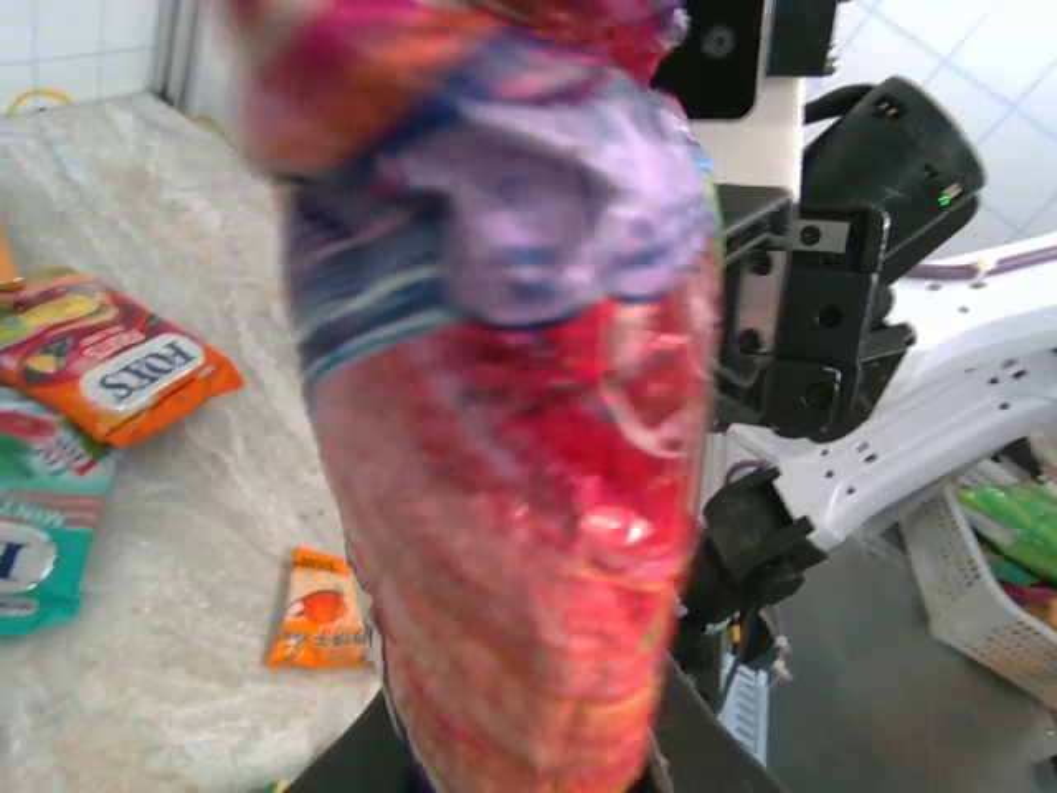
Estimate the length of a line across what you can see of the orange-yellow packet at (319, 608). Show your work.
Real size ≈ 7.2 cm
Edges: (317, 668), (321, 554)
Size in the image = √((321 - 317)² + (668 - 554)²) = 114 px
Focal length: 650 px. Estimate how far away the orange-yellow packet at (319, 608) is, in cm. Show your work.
Distance = focal length × real size / size in the image = 650 × 7.2 / 114 = 41.1 cm
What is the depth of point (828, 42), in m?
0.175
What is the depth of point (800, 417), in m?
0.190
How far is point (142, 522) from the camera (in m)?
0.402
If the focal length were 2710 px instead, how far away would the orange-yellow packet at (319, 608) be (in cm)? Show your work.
Distance = focal length × real size / size in the image = 2710 × 7.2 / 114 = 171.2 cm
